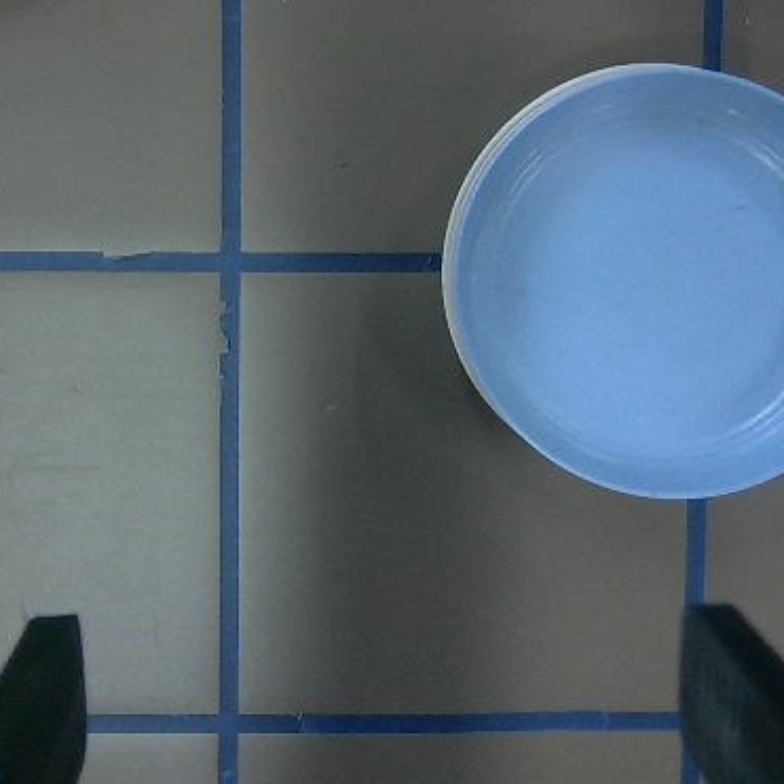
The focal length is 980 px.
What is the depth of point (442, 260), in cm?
50.0
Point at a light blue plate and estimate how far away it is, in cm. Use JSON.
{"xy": [670, 260], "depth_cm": 49.4}
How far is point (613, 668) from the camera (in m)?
0.510
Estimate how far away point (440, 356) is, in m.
0.503
